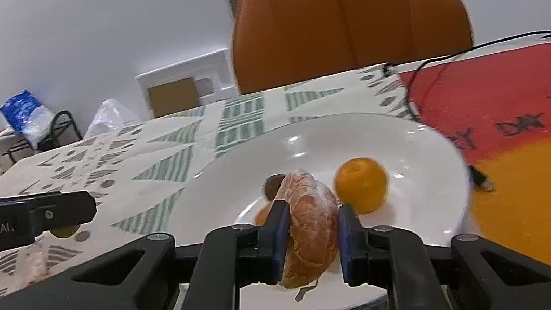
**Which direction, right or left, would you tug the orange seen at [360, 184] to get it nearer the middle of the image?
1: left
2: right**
1

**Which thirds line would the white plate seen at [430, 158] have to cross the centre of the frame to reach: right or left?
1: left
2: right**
1

